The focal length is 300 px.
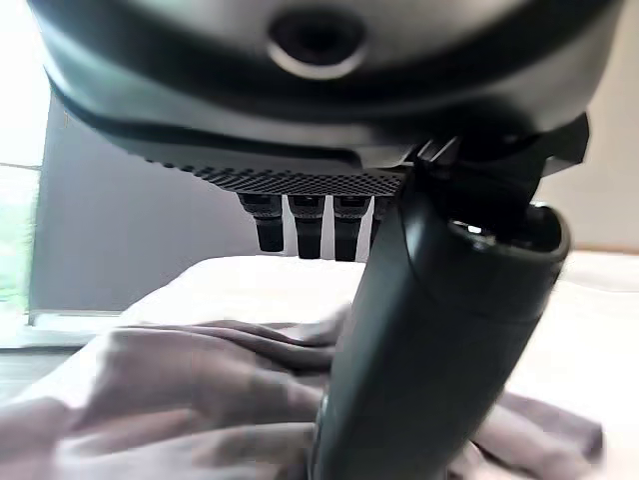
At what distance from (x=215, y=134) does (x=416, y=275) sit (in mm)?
48

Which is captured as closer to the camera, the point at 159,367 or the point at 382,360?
the point at 382,360

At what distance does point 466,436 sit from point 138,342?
0.610 feet

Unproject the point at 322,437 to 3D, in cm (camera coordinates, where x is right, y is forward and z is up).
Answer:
(-0.3, 9.5, -5.9)

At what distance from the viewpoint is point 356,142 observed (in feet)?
0.189

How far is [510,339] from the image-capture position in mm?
63

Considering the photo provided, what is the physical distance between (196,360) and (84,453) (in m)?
0.064

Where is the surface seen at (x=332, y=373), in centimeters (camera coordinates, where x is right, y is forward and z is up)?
(0.0, 9.5, -3.8)

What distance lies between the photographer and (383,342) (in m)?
0.069

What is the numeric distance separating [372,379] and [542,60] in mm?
70

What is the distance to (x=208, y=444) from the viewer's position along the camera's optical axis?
14.0 centimetres

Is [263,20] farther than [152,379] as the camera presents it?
No

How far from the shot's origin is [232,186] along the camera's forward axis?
0.097 m

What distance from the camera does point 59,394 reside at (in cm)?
16.5

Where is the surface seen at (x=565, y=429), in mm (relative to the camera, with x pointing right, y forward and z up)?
(146, 188, -111)

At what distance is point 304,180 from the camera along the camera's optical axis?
0.288ft

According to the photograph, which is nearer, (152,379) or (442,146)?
(442,146)

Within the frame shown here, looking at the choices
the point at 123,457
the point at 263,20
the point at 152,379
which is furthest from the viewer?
the point at 152,379

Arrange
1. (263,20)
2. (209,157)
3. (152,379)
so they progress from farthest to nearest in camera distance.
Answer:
(152,379) → (209,157) → (263,20)

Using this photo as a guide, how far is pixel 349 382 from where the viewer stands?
8.2cm

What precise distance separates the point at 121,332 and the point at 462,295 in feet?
0.667

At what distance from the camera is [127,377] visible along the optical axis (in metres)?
0.171

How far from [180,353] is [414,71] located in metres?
0.199
